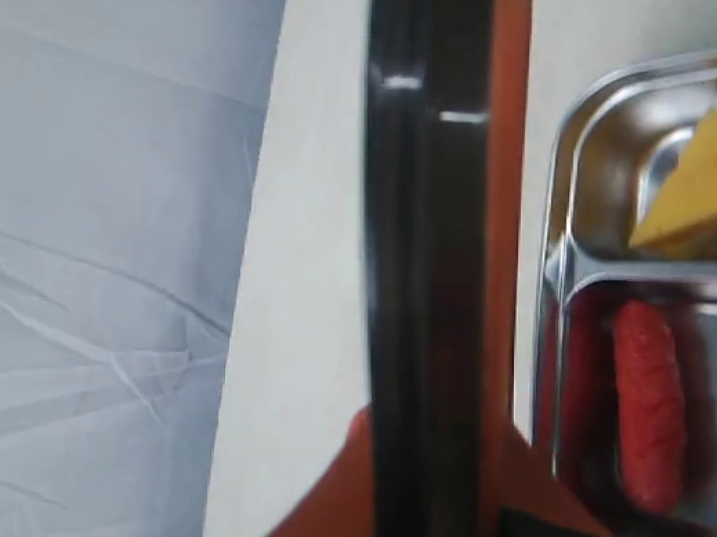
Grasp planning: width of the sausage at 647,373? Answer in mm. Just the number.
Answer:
27
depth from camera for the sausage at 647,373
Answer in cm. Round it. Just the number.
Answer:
30
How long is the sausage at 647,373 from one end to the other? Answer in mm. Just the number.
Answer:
92
